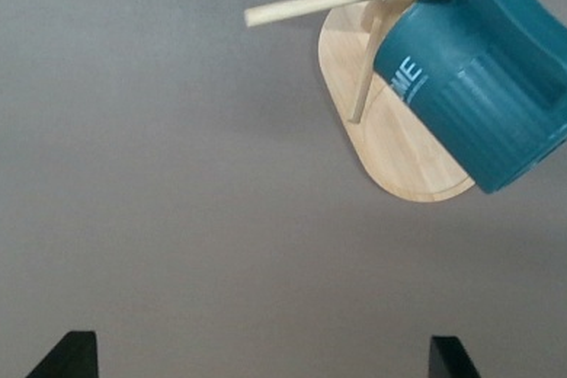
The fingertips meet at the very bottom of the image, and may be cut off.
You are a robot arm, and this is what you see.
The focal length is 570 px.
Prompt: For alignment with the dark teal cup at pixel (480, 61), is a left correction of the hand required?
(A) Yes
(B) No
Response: B

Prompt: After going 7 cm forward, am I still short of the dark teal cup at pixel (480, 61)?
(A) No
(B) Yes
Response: B

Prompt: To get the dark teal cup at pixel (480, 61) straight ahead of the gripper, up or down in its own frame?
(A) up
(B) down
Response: A

